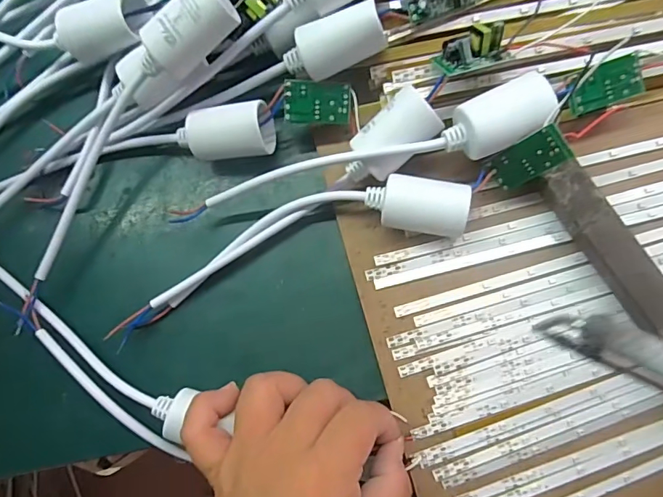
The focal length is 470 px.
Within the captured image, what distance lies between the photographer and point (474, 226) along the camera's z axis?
0.855 feet

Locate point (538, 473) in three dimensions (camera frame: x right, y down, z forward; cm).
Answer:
(10.9, 11.9, 23.2)

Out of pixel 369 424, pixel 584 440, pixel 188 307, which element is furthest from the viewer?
pixel 188 307

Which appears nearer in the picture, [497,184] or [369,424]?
[369,424]

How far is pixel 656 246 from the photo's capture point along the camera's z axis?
0.816 feet

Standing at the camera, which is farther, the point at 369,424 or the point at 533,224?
the point at 533,224

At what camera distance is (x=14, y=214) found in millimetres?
287

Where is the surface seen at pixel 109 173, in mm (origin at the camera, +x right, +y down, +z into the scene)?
(-135, -45, 294)

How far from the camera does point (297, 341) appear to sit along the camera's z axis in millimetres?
263

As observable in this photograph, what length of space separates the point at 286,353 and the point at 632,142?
22.8 cm

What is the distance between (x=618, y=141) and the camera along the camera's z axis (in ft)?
0.861

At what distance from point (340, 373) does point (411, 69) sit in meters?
0.168

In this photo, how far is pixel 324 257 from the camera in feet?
0.886

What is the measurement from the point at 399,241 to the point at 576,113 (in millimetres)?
113

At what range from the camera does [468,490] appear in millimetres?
236

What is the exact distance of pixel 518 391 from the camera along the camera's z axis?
0.241 metres

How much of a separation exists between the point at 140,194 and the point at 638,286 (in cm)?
28.2

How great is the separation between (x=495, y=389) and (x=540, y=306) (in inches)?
2.02

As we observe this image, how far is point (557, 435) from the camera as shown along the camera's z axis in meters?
0.235

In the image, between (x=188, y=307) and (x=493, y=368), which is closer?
(x=493, y=368)

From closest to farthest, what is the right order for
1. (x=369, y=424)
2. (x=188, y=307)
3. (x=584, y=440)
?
1. (x=369, y=424)
2. (x=584, y=440)
3. (x=188, y=307)

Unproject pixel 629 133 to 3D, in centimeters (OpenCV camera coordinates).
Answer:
(16.6, -6.3, 26.1)

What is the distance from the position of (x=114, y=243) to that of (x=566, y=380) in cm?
26.9
